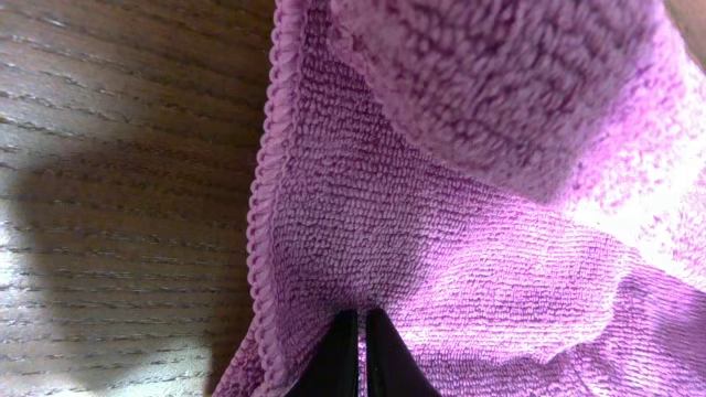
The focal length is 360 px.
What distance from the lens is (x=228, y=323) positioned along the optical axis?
8.2 centimetres

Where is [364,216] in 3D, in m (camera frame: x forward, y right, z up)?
(0.083, 0.002, -0.004)

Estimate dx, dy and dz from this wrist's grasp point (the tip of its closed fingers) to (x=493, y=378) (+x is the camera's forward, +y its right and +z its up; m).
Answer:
(0.023, 0.047, -0.026)

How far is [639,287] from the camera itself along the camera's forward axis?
14.7 centimetres

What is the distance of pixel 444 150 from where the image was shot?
0.276 ft

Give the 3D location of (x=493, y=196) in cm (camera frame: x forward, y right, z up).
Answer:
(9.9, 3.8, 0.1)

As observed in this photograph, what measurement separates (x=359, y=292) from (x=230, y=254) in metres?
0.032

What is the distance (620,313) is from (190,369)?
6.27 inches

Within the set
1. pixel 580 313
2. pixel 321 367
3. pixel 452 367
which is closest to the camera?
pixel 321 367

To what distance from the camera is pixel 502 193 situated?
0.100m

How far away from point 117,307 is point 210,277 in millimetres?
17

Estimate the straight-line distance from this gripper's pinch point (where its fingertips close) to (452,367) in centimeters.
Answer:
3.9

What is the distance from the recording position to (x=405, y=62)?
70 mm

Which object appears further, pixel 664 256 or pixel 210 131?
pixel 664 256

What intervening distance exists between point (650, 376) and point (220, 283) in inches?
6.77

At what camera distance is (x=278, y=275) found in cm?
7.4

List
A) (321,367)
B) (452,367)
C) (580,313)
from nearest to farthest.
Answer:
(321,367), (452,367), (580,313)

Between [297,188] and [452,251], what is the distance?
0.049 meters

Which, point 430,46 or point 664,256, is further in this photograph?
point 664,256

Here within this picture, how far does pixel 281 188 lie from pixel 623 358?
0.157m

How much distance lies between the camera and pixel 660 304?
14.9cm

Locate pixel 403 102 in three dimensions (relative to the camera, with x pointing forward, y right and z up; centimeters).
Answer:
(7.6, 1.0, 2.1)

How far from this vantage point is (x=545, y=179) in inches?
3.79

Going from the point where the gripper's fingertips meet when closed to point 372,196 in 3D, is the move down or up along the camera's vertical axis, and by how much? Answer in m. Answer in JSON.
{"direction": "up", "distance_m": 0.034}

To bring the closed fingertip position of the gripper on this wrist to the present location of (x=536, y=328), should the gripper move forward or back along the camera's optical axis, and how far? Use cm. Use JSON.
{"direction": "forward", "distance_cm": 2.7}

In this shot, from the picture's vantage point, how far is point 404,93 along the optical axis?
74mm

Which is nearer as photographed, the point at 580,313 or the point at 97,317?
the point at 97,317
